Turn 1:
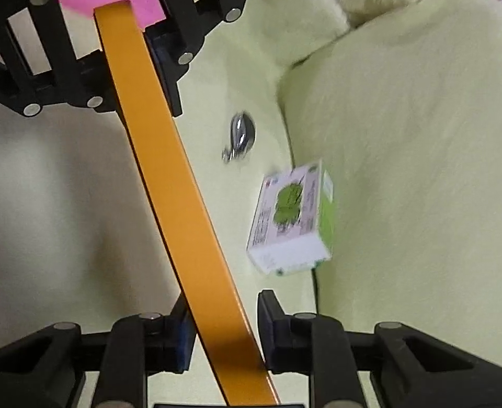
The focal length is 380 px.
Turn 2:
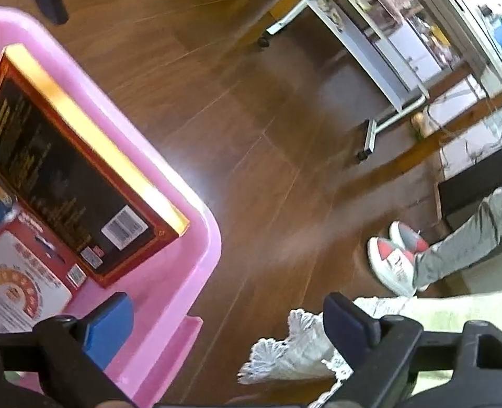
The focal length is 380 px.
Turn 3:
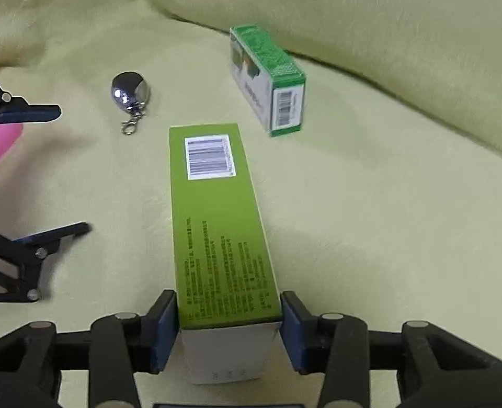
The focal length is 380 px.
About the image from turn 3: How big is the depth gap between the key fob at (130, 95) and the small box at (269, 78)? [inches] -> roughly 2.3 inches
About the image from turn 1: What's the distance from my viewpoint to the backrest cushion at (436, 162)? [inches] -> roughly 19.7 inches
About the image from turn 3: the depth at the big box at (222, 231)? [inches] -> roughly 5.7 inches
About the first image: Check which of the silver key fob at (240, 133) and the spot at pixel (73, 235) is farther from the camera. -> the silver key fob at (240, 133)
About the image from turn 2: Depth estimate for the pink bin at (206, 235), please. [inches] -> roughly 9.4 inches
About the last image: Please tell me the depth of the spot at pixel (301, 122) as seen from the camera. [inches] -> roughly 13.0 inches
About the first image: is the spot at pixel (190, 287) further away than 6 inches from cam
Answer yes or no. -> no
